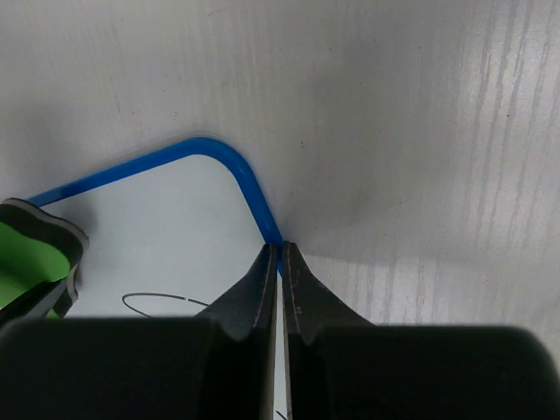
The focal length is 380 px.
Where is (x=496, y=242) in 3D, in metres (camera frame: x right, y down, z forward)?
(0.074, 0.011, 0.126)

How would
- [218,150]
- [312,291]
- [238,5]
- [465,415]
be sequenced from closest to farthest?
[465,415] → [312,291] → [238,5] → [218,150]

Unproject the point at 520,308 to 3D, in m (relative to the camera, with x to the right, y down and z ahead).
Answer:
(0.088, 0.036, 0.135)

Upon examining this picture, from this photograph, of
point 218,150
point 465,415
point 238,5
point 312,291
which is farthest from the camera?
point 218,150

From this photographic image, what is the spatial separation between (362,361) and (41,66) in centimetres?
17.4

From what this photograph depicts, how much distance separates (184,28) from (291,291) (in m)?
0.095

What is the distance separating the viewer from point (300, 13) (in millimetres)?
114

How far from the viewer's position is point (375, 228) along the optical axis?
0.138 meters

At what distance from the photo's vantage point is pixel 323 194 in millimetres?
138

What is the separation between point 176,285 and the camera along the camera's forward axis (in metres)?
0.183

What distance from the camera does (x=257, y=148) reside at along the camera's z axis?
5.41 inches

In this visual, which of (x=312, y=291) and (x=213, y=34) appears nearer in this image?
(x=312, y=291)

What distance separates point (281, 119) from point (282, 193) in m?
0.028

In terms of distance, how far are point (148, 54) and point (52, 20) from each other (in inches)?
1.67

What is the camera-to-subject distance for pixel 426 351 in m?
0.032

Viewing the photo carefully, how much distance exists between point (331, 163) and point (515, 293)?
0.266 feet

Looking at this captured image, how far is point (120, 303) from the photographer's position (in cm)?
20.3

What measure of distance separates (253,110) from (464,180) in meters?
0.075

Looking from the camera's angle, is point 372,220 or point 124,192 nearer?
point 372,220

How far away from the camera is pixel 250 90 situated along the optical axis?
0.422ft

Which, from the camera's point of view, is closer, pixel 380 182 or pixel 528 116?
pixel 528 116

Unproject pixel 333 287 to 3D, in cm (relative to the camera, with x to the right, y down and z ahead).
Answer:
(2.2, 3.2, 15.6)

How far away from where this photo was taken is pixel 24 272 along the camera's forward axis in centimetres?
16.2
